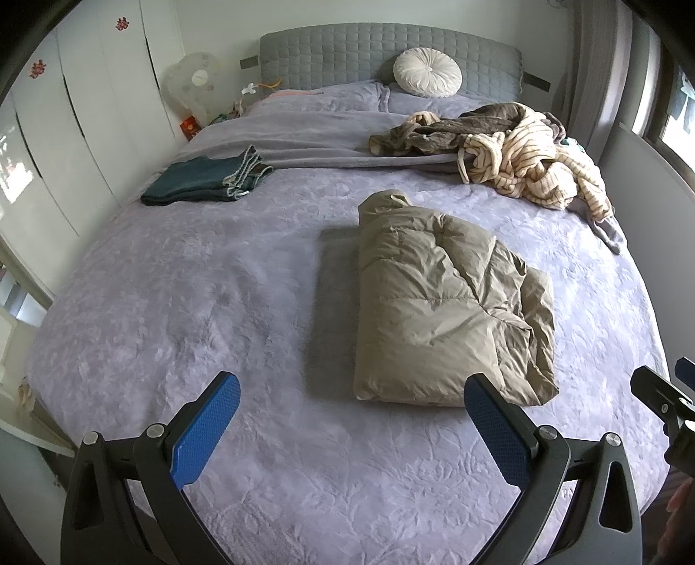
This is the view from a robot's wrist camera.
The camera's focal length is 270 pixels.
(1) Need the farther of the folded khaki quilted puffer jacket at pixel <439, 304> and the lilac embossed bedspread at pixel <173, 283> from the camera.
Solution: lilac embossed bedspread
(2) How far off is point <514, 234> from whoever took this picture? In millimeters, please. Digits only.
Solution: 528
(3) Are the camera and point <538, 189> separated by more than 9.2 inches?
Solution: Yes.
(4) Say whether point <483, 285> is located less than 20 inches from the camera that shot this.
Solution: Yes.
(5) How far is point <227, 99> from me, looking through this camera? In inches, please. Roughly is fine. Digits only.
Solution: 56
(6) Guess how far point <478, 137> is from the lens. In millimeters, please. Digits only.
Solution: 547
